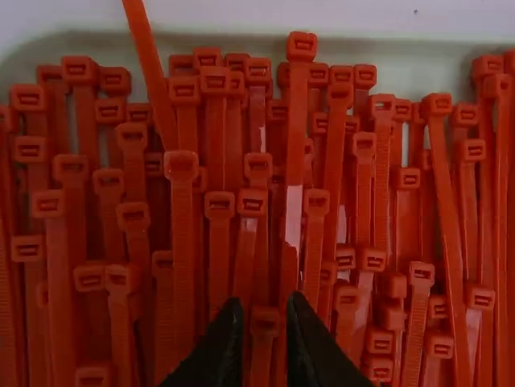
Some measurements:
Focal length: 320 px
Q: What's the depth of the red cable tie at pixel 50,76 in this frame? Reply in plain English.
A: It's 0.101 m away.
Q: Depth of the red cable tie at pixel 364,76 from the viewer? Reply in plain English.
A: About 0.117 m from the camera.
